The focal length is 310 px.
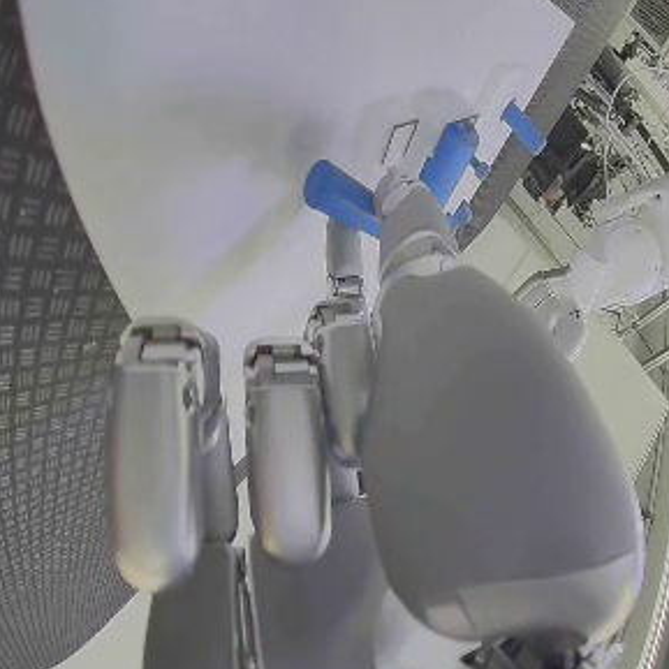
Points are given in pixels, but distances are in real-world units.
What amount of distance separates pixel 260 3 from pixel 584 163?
1.900m

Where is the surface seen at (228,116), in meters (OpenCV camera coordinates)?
(-0.033, -0.050, 0.082)

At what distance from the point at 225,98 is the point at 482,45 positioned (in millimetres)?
144

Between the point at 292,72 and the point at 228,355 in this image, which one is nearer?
the point at 292,72

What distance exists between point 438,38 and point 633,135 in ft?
2.602

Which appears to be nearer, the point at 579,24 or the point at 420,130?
the point at 420,130

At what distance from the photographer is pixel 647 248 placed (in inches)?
8.95

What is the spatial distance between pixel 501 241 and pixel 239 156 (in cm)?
129.2

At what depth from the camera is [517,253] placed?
1118mm

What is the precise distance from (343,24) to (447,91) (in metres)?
0.090

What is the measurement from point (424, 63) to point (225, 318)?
5.39 inches

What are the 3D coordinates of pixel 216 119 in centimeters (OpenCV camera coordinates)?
(-3.6, -4.8, 8.0)

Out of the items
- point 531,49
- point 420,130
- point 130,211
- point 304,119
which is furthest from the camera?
point 531,49

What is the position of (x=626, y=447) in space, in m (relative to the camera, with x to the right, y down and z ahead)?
(1.194, 0.425, 0.896)

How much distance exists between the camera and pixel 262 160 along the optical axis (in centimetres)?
10.3

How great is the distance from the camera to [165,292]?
11.3cm

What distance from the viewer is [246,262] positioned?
0.137 metres

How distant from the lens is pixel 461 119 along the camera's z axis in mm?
138

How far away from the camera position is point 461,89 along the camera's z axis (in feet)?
0.488

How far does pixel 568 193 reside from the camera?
135.7 cm

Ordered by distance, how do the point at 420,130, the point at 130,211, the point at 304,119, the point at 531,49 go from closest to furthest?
the point at 130,211
the point at 304,119
the point at 420,130
the point at 531,49

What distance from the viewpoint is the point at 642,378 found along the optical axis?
34.50 inches

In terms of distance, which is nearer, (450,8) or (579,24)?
(450,8)
